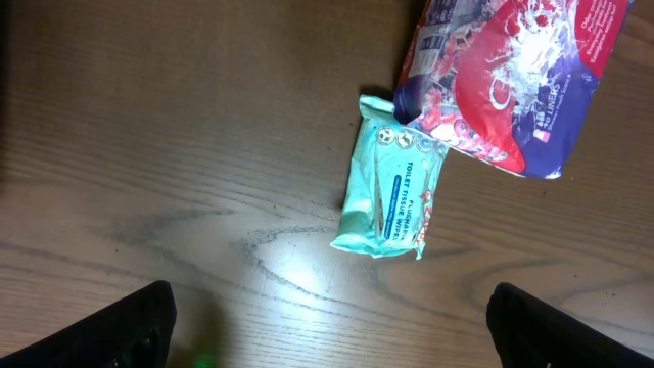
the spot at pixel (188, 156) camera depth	268 millimeters.
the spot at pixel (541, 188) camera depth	294 millimeters.
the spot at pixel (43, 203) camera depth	271 millimeters.
